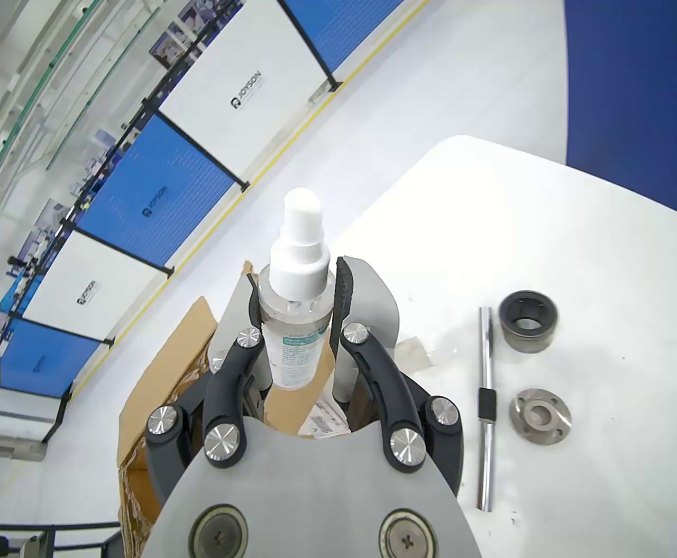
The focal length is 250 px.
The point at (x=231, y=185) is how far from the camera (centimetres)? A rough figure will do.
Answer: Estimated at 277 cm.
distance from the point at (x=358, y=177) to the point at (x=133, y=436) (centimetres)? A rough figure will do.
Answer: Roughly 169 cm in a straight line.
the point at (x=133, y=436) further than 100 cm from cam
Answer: No.
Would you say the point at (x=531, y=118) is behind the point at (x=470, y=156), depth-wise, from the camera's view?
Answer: Yes.
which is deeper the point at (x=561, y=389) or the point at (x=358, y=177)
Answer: The point at (x=358, y=177), I'd say.
